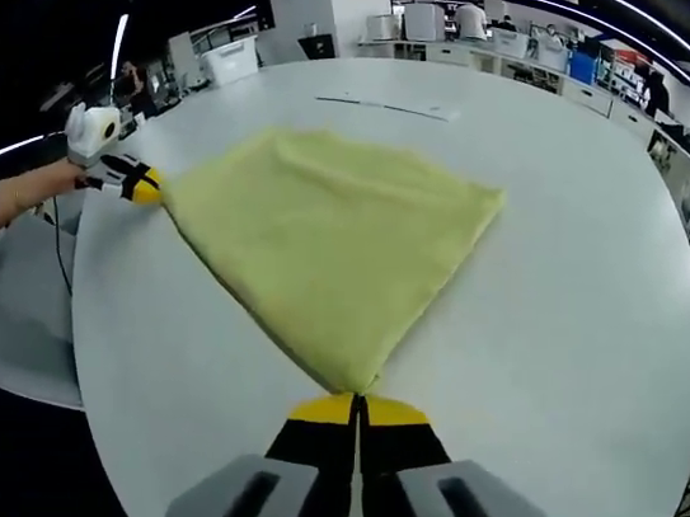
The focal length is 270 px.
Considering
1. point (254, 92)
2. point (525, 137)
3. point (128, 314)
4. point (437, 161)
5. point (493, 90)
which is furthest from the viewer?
point (254, 92)

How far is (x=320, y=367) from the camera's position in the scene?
0.448 feet

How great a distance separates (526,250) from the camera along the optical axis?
6.74 inches

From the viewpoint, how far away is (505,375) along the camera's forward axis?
0.119 meters

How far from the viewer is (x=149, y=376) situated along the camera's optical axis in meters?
0.142

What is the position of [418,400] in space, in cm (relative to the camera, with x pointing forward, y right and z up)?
(12.0, 3.7, -7.3)

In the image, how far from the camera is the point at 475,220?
190mm

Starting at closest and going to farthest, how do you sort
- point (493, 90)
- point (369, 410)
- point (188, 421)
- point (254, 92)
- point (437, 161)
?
point (369, 410) < point (188, 421) < point (437, 161) < point (493, 90) < point (254, 92)

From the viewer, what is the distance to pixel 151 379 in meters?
0.141

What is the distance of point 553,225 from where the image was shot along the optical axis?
184 millimetres

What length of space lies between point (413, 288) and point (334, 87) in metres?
0.589

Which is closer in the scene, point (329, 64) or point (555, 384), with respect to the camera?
point (555, 384)

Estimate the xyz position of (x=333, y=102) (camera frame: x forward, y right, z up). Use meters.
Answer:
(0.455, -0.024, 0.303)

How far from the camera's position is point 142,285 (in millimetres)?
203

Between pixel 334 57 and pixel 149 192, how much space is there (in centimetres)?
266.2

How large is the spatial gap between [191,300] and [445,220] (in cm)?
20.6

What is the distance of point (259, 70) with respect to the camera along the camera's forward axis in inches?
46.13

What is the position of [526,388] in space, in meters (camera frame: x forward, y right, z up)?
(0.110, 0.100, -0.071)

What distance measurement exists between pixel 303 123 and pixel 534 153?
34.6 centimetres

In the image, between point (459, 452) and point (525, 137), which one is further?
point (525, 137)

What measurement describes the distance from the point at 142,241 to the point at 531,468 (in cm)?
39.5

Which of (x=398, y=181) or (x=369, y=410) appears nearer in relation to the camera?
(x=369, y=410)

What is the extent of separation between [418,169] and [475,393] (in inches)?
8.14
